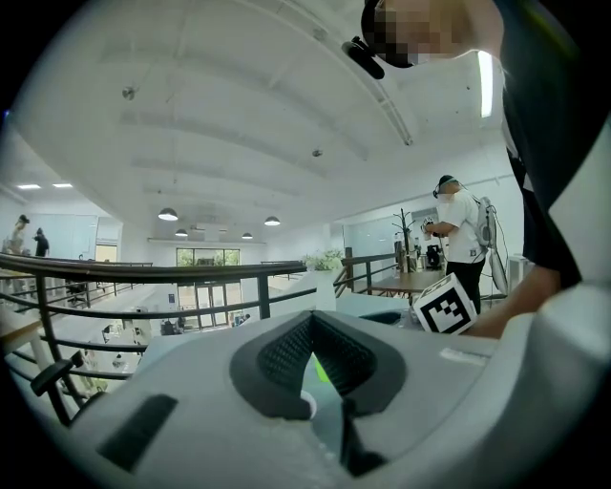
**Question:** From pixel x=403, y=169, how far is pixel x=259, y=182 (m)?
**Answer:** 4.17 m

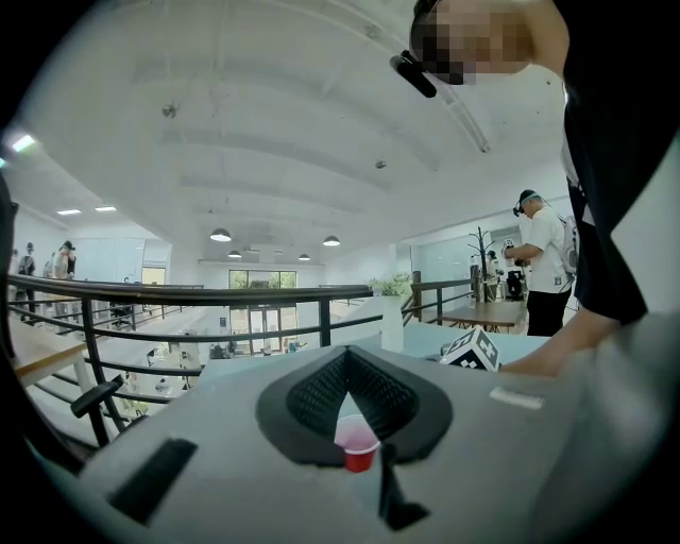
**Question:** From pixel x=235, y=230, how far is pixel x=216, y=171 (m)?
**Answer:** 2.77 m

